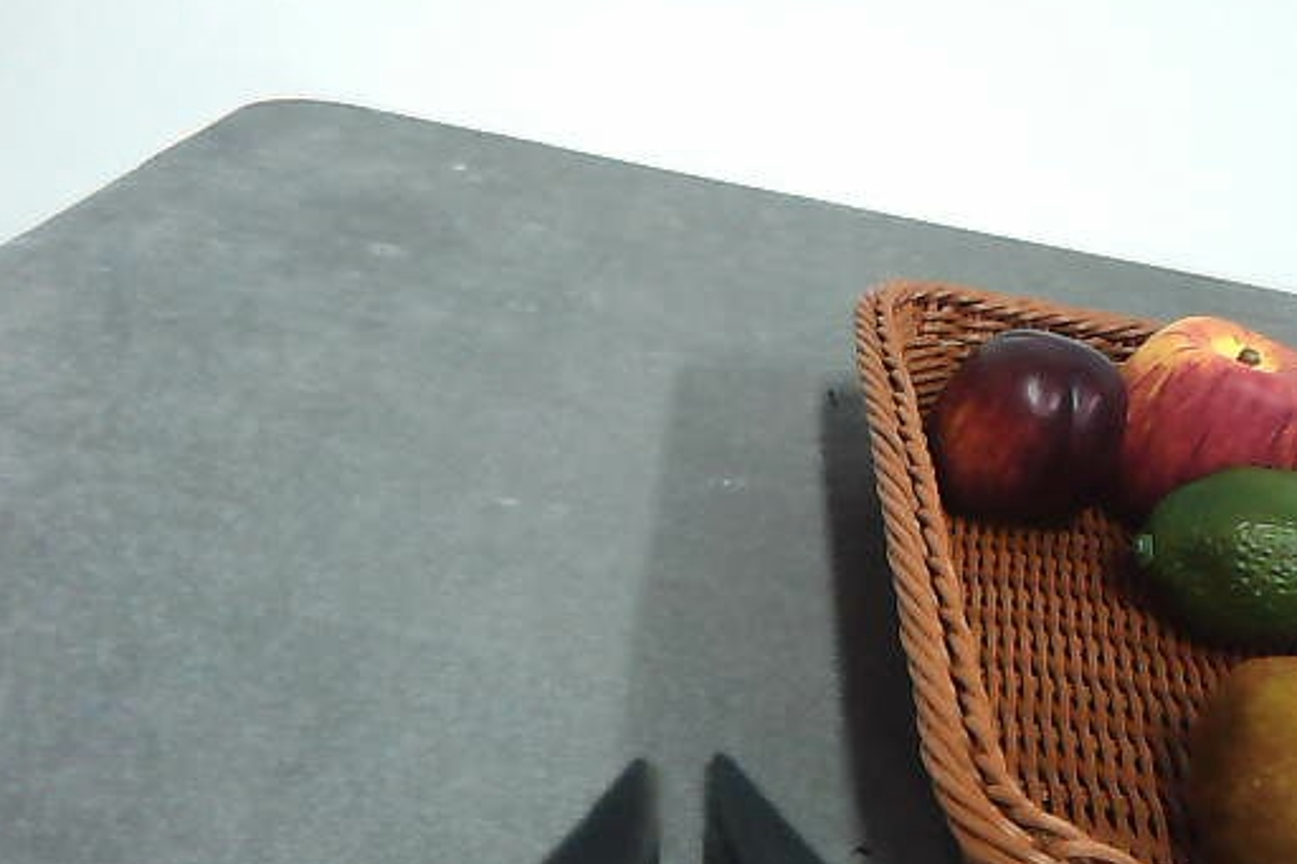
Q: Suppose the dark purple fruit at pixel [1032, 421] leans over sideways onto the green fruit at pixel [1278, 556]. Which side of the dark purple fruit at pixel [1032, 421] should be propped, right or left, camera's view?
A: Right
Q: Passing an item from the spot of the green fruit at pixel [1278, 556] to the spot of the dark purple fruit at pixel [1032, 421], which image direction does it move: right or left?
A: Left
